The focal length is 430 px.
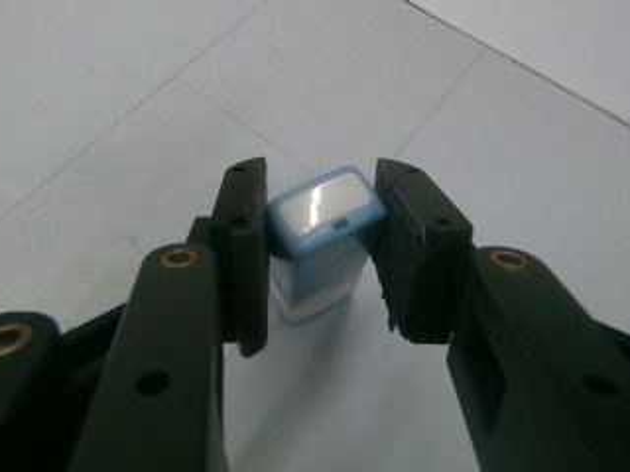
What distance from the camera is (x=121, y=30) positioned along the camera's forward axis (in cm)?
17.7

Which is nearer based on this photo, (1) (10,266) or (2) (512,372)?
(2) (512,372)

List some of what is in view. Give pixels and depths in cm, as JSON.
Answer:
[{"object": "small blue stamp", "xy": [321, 240], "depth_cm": 9.7}]

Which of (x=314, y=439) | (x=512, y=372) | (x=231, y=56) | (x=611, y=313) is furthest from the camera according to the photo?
(x=231, y=56)

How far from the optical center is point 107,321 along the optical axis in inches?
2.91

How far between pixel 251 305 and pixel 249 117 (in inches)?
3.91

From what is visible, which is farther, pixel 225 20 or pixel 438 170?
pixel 225 20

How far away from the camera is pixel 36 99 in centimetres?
16.0

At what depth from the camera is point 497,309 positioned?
6.8cm

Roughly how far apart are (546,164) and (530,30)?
0.228ft

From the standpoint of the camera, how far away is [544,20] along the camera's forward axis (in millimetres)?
196

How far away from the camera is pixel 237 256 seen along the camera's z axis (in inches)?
3.21

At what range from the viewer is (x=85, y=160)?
0.151m

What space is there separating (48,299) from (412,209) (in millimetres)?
115

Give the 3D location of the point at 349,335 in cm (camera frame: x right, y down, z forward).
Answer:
(1.0, 3.1, 13.4)

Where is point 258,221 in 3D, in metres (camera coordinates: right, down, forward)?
(-0.012, -0.003, 0.087)

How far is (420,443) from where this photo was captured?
12.4 cm

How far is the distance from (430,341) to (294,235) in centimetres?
3.8
